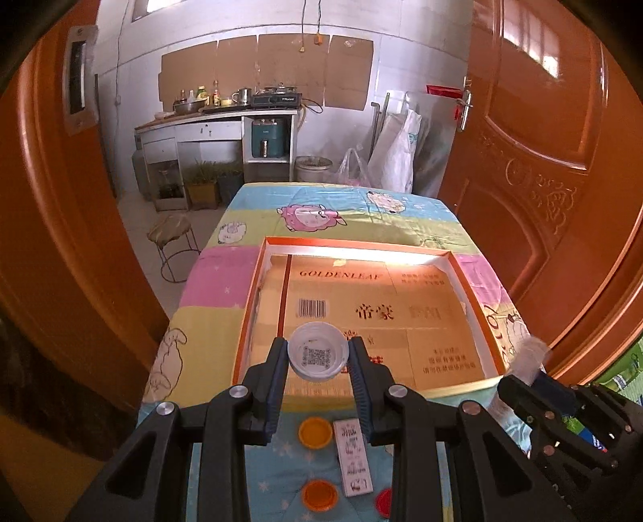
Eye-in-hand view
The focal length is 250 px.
From where this photo was taken, how far away is the spot at pixel <359, 462>, in cm? No need to be exact.
Around 17 centimetres.
In terms of depth, which comes first from the camera: the spot at pixel <149, 363> or the spot at pixel <279, 80>?
The spot at pixel <149, 363> sits closer.
Depth-wise, the spot at pixel <365, 449> or the spot at pixel <474, 214>: which comes first?
Should be the spot at pixel <365, 449>.
Hey, which is nearer the camera, the spot at pixel <423, 253> or the spot at pixel <414, 239>?
Closer: the spot at pixel <423, 253>
how far is it the spot at pixel <359, 462> to the spot at pixel <279, 80>
In cm, please. No need to be exact.
About 216 centimetres, straight-line.
